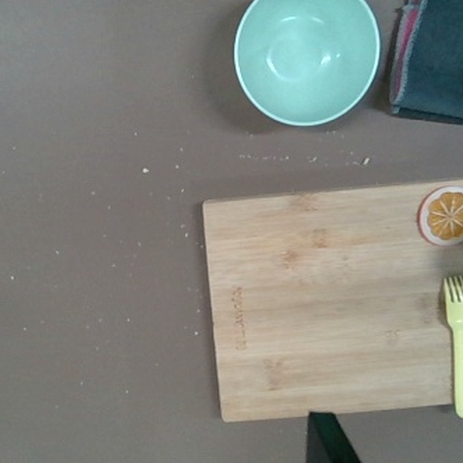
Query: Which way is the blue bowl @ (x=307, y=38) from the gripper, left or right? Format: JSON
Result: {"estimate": "right"}
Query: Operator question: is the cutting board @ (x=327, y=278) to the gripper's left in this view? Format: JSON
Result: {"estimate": false}
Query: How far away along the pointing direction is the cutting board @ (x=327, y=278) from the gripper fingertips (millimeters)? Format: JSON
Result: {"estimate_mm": 363}
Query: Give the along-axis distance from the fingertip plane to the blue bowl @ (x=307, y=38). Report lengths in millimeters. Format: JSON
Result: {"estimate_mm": 337}
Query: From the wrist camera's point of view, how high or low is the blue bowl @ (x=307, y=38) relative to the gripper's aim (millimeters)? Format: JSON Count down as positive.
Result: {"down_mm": -191}
